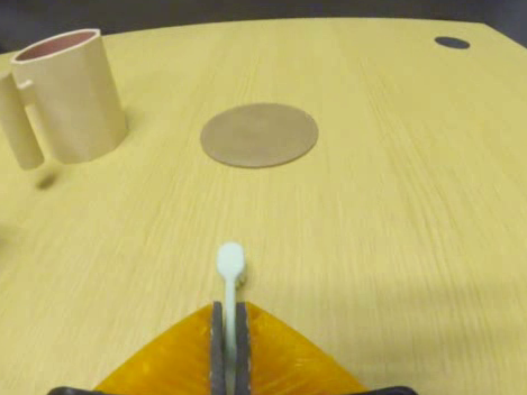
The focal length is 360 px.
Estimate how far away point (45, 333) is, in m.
0.137
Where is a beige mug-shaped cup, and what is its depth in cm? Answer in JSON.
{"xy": [55, 80], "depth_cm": 21.5}
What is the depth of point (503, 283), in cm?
13.0
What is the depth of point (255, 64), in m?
0.398
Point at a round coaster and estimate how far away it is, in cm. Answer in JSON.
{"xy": [260, 134], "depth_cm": 27.0}
